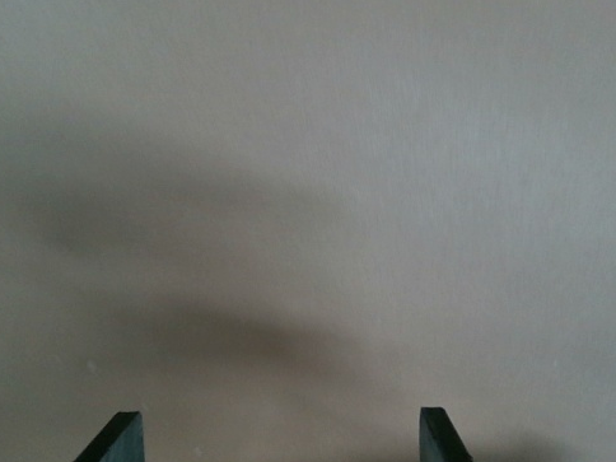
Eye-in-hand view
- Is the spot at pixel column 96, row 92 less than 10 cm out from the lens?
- No.
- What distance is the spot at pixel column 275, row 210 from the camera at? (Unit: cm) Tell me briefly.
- About 22.1 cm from the camera.
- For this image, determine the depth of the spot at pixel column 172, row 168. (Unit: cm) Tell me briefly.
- 21.7 cm from the camera.
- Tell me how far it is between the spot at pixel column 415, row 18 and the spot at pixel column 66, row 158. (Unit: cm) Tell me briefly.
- About 16.3 cm, straight-line.
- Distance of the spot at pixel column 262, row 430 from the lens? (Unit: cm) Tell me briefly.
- Maybe 23.5 cm.
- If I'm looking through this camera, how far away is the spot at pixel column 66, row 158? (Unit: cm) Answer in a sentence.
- The camera is 21.5 cm from the spot at pixel column 66, row 158.
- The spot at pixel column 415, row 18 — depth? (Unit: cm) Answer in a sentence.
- The camera is 21.2 cm from the spot at pixel column 415, row 18.
